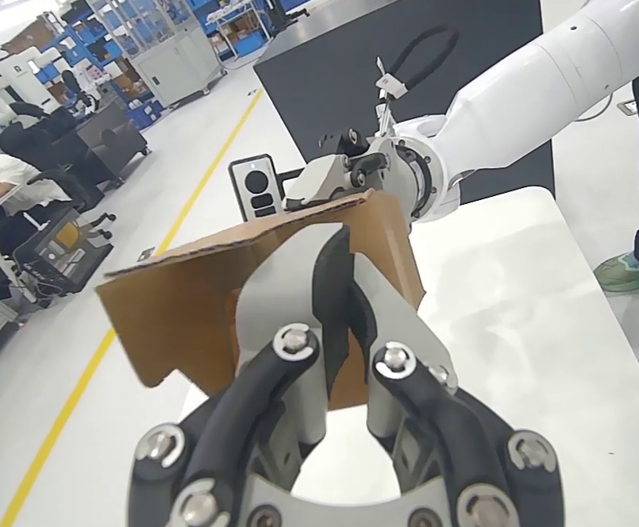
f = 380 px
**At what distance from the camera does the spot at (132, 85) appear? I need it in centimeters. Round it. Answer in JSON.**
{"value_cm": 609}

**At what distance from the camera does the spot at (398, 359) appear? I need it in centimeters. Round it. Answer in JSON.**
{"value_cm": 9}

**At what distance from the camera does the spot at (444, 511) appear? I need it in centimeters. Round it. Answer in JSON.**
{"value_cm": 6}

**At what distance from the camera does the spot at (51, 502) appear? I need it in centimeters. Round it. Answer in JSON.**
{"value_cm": 147}

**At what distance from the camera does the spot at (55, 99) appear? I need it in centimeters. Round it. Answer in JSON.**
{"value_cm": 400}

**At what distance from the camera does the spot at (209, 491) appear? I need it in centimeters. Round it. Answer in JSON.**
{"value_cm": 6}

